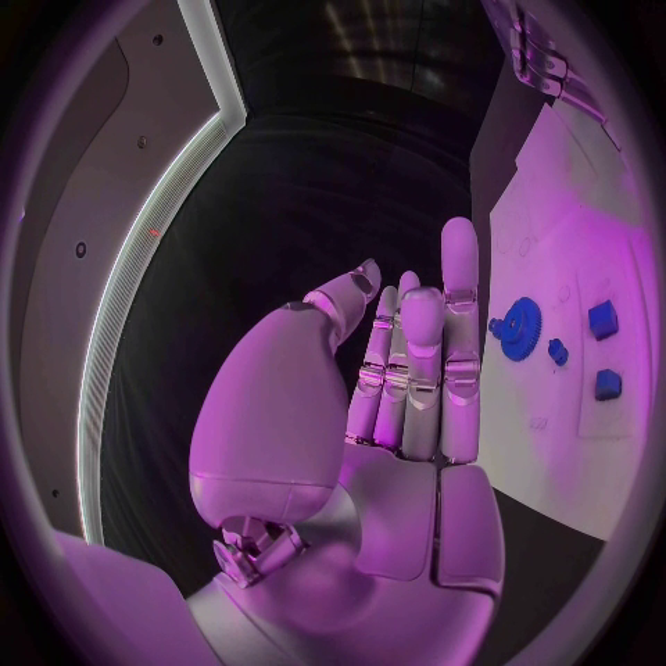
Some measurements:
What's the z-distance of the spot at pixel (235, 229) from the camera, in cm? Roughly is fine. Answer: Around 88 centimeters.
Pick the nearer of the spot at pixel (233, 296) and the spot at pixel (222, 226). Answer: The spot at pixel (233, 296), I think.
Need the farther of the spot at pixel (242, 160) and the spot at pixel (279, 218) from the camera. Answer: The spot at pixel (242, 160) is deeper.
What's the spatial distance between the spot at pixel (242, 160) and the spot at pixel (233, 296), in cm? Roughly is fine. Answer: Straight line: 93 centimeters.
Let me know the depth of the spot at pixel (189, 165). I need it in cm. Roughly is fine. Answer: Approximately 108 centimeters.
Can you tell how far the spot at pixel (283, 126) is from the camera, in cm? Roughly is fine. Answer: Estimated at 106 centimeters.
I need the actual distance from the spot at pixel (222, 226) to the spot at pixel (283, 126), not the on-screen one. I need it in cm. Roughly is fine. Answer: Close to 81 centimeters.
